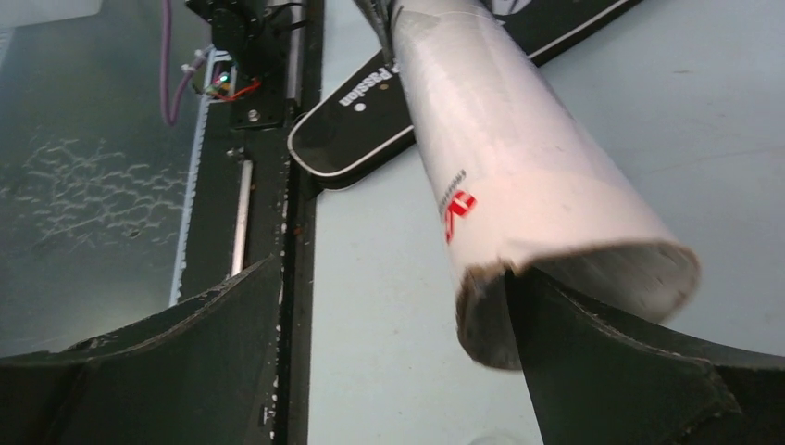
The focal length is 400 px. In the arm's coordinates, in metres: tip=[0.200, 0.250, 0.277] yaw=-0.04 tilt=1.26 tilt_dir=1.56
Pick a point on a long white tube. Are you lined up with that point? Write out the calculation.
Long white tube: at (543, 209)
Spot straight below the gripper: (420, 336)
Gap right in the picture ≈ 0.045 m
Gap up in the picture ≈ 0.004 m
Picture right, in the arm's axes = (cos(yaw), sin(yaw)) = (cos(-0.04), sin(-0.04)) = (0.999, -0.040)
Picture up, in the arm's axes = (-sin(yaw), cos(yaw)) = (0.040, 0.999)
Move = gap right × picture right + gap up × picture up = 0.045 × (0.999, -0.040) + 0.004 × (0.040, 0.999) = (0.045, 0.002) m
Target = tip + move = (0.200, 0.250) + (0.045, 0.002) = (0.245, 0.252) m
Length of the move = √(0.045² + 0.002²) = 0.045 m
Lined up (within 0.02 m)? 0.045 ≥ 0.02, so no
